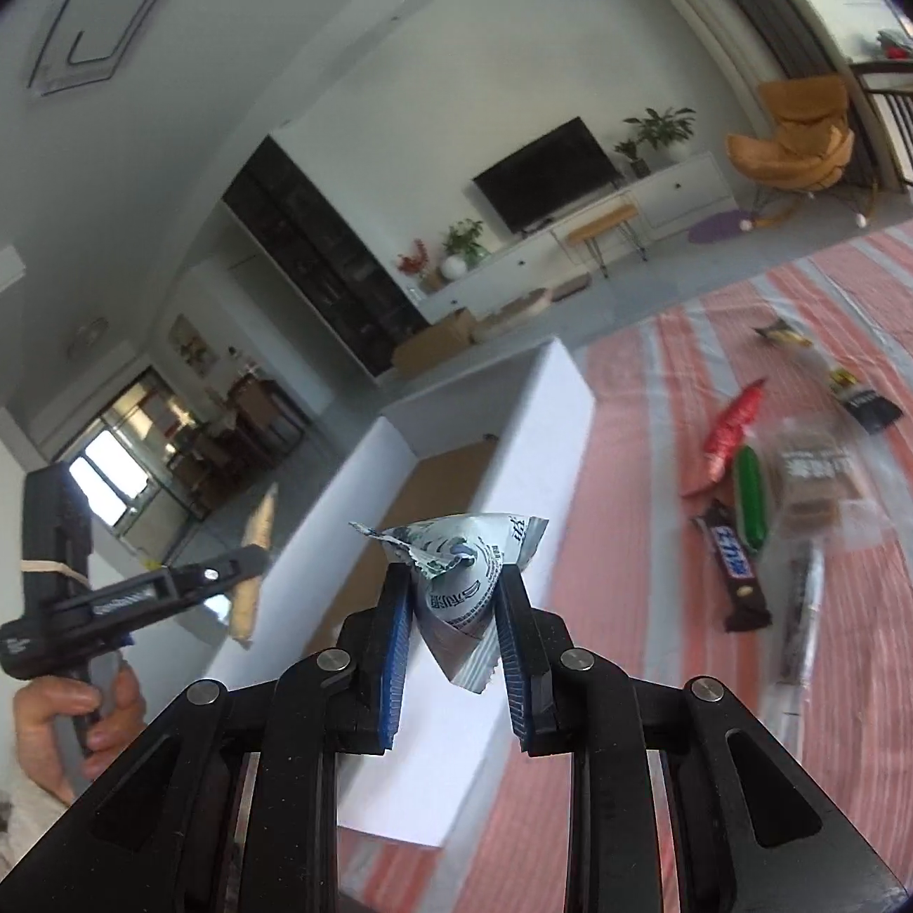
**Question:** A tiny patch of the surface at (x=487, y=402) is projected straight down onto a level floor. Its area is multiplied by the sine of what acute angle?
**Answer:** 4°

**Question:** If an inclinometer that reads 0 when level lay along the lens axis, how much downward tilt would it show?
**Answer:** 24°

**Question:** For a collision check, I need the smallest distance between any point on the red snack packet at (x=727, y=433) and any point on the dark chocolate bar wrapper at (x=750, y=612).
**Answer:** 1.2 centimetres

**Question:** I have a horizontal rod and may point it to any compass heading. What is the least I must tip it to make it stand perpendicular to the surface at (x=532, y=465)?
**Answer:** 2°

